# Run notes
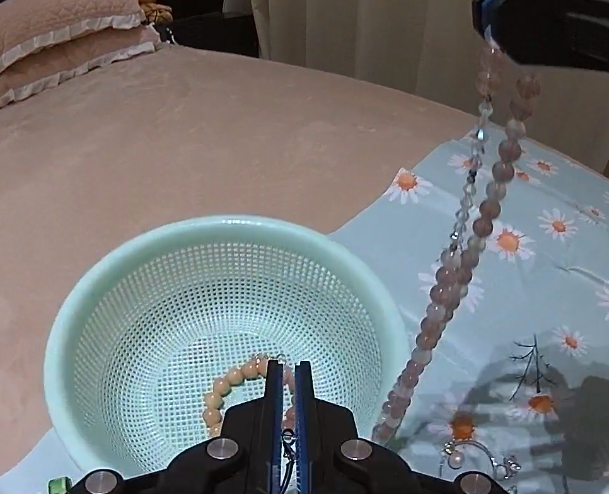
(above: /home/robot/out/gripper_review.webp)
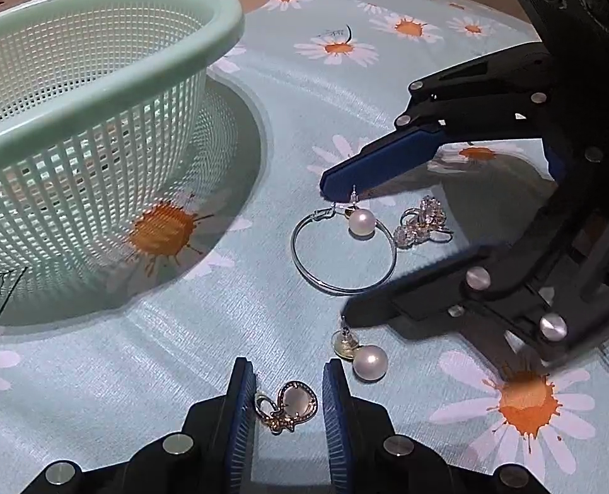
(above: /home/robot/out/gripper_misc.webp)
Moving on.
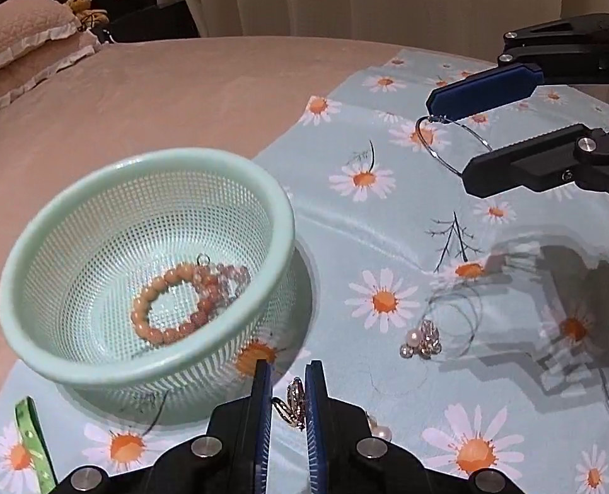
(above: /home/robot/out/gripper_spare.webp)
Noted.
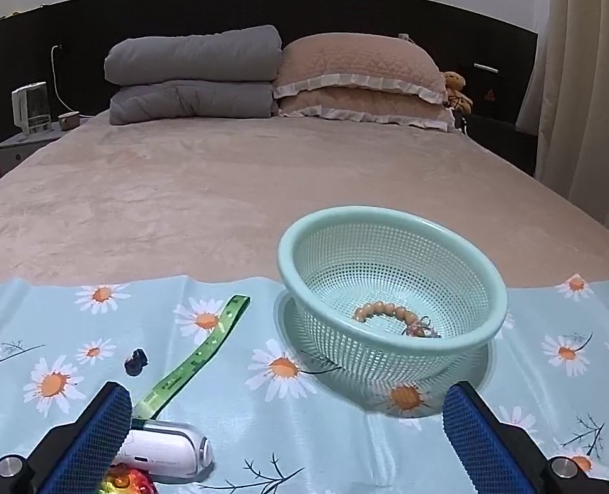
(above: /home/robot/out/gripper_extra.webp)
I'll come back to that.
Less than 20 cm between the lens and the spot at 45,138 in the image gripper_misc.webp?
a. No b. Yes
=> b
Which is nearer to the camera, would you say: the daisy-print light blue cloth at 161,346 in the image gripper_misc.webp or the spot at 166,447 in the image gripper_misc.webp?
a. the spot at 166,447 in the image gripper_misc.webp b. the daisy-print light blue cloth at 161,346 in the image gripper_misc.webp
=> a
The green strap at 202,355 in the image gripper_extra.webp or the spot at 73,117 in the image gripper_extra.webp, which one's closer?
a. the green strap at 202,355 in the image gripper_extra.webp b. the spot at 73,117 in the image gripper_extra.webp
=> a
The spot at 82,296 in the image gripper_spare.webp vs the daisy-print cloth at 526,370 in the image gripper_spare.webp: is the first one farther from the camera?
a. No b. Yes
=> b
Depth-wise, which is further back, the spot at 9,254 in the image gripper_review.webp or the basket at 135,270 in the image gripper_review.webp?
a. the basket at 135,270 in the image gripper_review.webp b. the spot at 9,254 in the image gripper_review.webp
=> b
